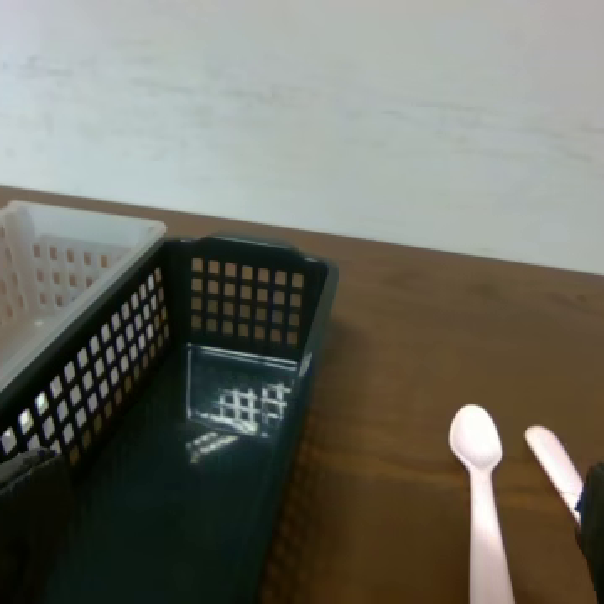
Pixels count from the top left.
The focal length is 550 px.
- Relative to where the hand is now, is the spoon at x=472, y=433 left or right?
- Right
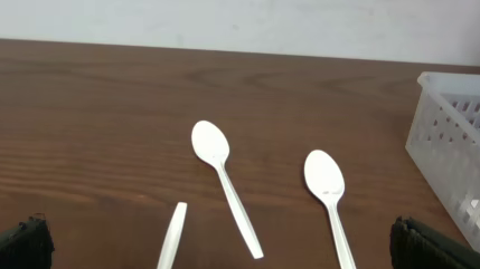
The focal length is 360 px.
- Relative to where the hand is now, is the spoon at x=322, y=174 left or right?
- Right
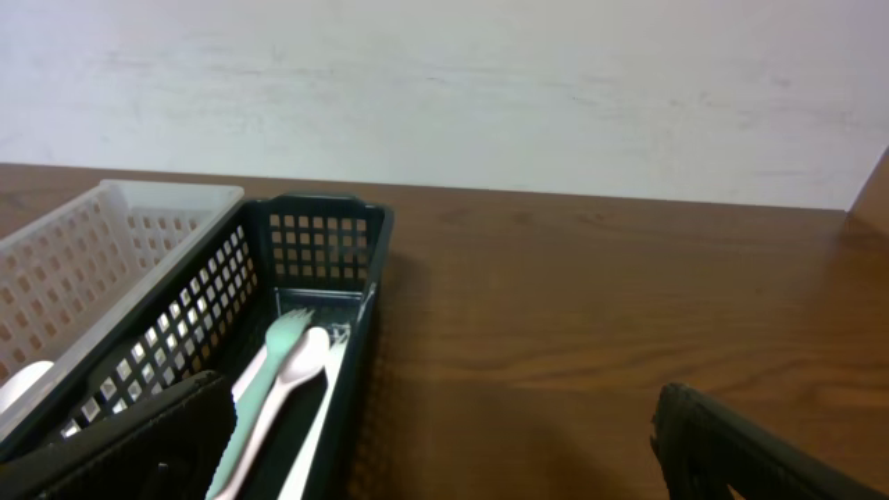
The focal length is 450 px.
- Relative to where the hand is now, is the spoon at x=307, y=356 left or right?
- Left
